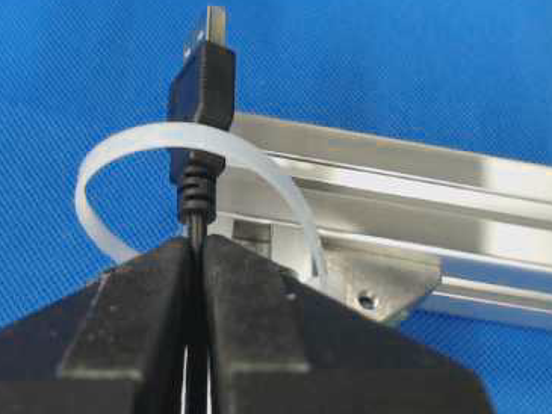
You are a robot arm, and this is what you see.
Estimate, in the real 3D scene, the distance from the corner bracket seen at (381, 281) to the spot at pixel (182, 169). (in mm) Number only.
75

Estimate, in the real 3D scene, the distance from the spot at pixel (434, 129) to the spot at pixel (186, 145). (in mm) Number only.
138

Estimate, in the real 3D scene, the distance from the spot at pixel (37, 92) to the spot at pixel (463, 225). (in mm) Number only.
113

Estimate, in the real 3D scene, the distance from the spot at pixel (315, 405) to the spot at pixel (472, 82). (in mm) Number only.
212

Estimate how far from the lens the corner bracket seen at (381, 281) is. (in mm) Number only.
217

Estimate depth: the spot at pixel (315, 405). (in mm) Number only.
90

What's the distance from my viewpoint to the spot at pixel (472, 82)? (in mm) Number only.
287

